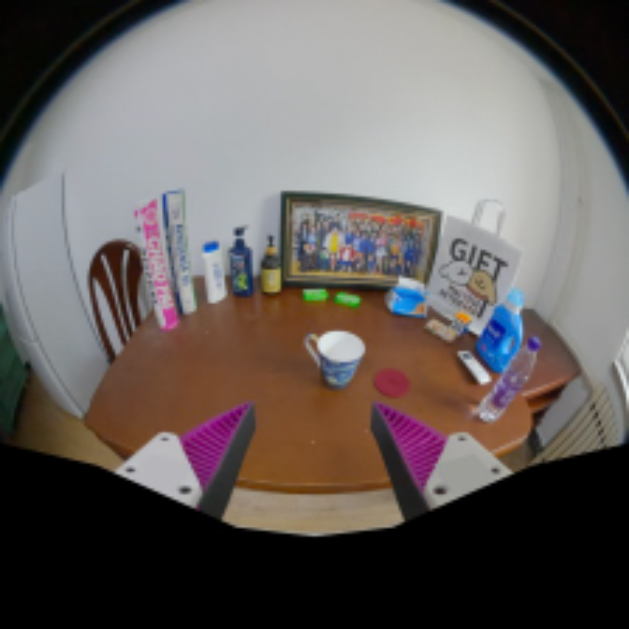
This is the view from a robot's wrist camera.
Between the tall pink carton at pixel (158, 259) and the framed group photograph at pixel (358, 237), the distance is 65.8 cm.
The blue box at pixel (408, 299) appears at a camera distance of 78.5 cm.
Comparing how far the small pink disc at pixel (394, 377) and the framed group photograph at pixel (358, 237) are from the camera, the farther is the framed group photograph.
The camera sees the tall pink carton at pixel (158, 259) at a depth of 54.2 cm.
